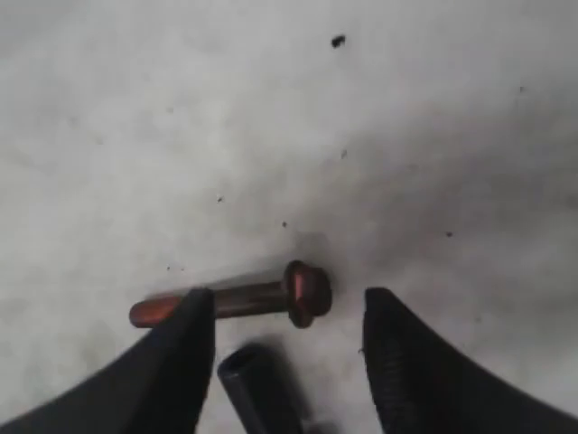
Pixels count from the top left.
<question>Range to the loose bolt at (x=230, y=301)? [millimeters] A rough figure will do.</question>
<answer>around 148 mm</answer>
<question>the depth at the point at (x=165, y=263)? [millimeters] A rough figure will do.</question>
<answer>around 164 mm</answer>
<question>Please report the distance between the lens and the point at (x=243, y=99). [millimeters] A rough figure will do.</question>
<answer>around 141 mm</answer>
<question>Checking: how far is the point at (x=381, y=233) from my camera right now? [millimeters] A rough figure will do.</question>
<answer>around 139 mm</answer>
<question>Straight-line distance, the point at (x=165, y=263) to the loose bolt at (x=230, y=301)? [millimeters] A rough figure will do.</question>
<answer>around 32 mm</answer>
<question>Camera distance of the point at (x=169, y=71)? [millimeters] A rough figure will do.</question>
<answer>around 146 mm</answer>
<question>What's the depth to the point at (x=352, y=78)? [millimeters] A rough figure will do.</question>
<answer>around 130 mm</answer>
<question>dist the point at (x=381, y=233) to the point at (x=169, y=71)? [millimeters] A rough figure will do.</question>
<answer>around 87 mm</answer>
